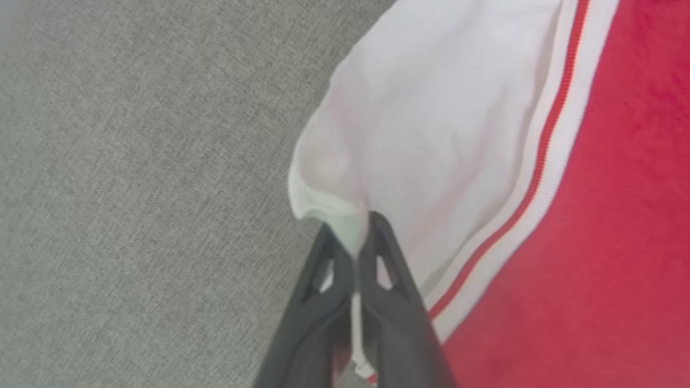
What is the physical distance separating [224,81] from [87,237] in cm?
9.3

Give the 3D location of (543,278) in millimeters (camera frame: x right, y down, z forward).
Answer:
(71, 30, 165)

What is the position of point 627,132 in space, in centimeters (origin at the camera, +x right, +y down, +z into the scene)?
(9.9, -2.1, 15.9)

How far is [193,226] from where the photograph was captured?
20.1 cm

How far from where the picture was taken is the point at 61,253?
0.220 m

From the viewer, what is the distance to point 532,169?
0.531ft

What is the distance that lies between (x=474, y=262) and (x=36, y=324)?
0.650 feet

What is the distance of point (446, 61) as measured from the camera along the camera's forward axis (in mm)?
162

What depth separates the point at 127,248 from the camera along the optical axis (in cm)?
21.0

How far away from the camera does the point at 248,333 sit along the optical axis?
196mm

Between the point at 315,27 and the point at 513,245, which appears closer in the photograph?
the point at 513,245

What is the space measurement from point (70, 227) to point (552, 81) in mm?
209

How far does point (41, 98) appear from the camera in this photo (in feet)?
0.738

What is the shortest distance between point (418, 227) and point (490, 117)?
4.6 centimetres

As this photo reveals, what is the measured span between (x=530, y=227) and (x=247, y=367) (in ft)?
0.407

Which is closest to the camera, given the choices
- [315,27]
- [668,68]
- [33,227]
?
[668,68]

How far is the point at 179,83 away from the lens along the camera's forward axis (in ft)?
0.665

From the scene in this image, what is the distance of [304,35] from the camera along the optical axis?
0.617 ft

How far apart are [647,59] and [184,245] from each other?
190mm

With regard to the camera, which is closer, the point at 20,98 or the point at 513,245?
the point at 513,245

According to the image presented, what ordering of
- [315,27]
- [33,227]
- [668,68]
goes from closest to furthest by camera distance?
[668,68] < [315,27] < [33,227]

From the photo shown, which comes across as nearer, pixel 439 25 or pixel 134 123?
pixel 439 25

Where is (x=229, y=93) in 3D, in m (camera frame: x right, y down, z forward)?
(-0.046, -0.041, 0.196)
